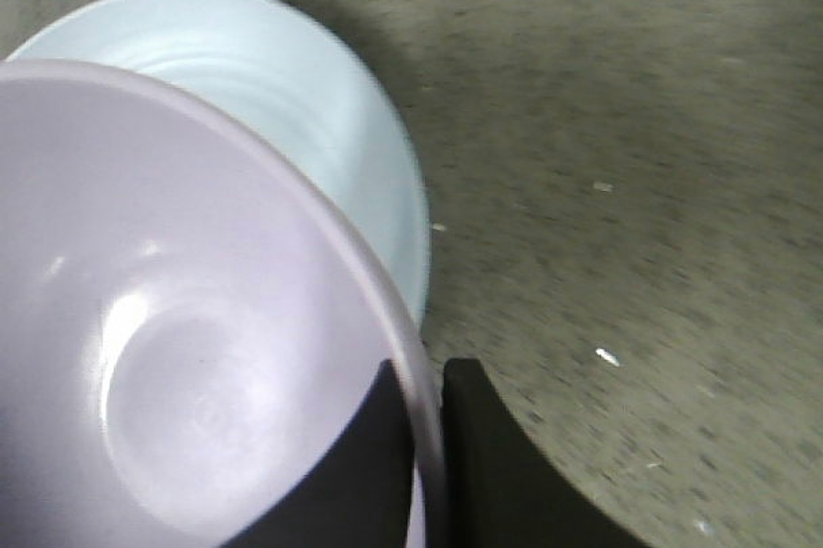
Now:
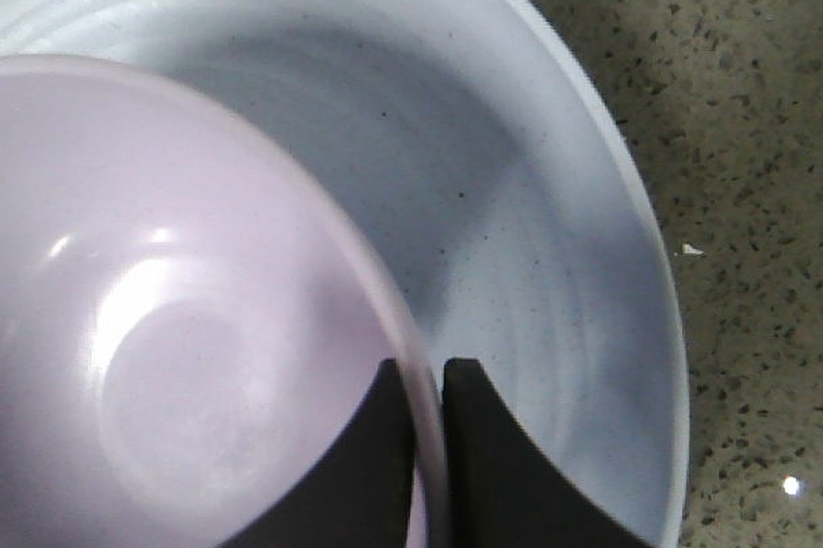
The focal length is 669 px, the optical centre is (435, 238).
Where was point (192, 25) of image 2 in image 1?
[187, 72]
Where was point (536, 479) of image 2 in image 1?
on the gripper
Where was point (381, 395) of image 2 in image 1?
on the gripper
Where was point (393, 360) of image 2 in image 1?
on the gripper
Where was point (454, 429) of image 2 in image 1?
on the gripper
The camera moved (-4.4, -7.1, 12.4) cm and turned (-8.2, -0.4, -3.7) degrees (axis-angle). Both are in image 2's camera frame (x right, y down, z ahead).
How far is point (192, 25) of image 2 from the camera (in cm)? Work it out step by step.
In image 1: (187, 72)
Lens distortion: small
Without the rotation = (187, 72) rotated by (8.2, 0.4, 3.7) degrees = (195, -50)
Shift in y = -50 - 25 = -75 px
Pixels from centre = -50 - 238 = -288 px
Depth = (focal length * move down - pixels from centre * move ahead) / shift = (669 * (-7.1) - (-288) * 12.4) / (-75) = (-4749.9 - (-3571.2)) / (-75) = -1178.7 / (-75) = 15.7 cm
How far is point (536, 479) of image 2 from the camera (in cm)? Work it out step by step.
In image 1: it moves with the camera, so can't triangulate
Estimated depth ~ 7.9 cm
